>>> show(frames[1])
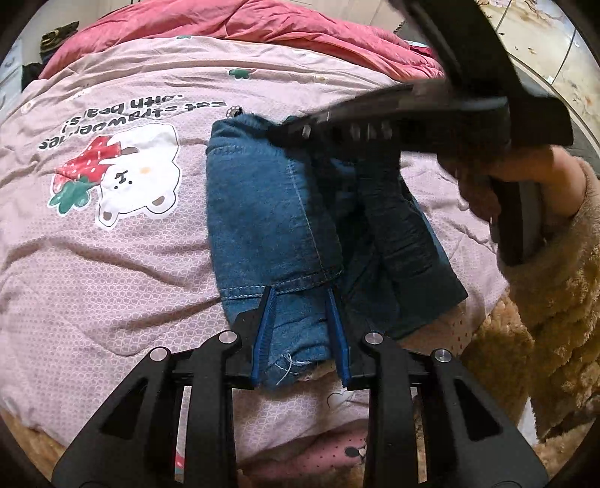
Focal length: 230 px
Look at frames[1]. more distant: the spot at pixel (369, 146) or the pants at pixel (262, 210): the pants at pixel (262, 210)
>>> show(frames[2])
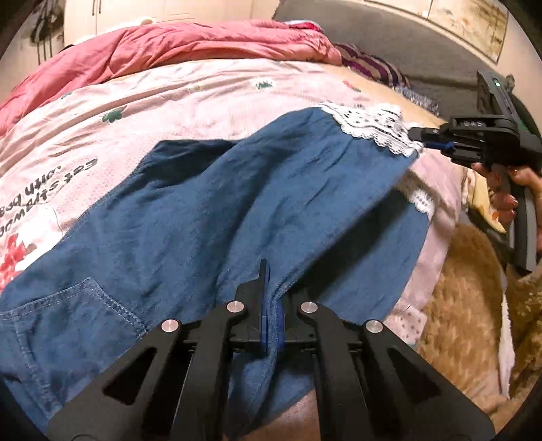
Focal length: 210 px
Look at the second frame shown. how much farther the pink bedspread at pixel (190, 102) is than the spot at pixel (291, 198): 0.127 m
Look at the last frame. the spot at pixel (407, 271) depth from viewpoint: 0.149 m
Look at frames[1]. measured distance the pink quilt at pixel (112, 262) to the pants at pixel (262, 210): 0.110 m
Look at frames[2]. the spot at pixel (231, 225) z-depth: 0.142 m
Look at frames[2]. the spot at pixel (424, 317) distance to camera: 0.138 m
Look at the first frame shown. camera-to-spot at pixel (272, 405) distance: 0.109 m
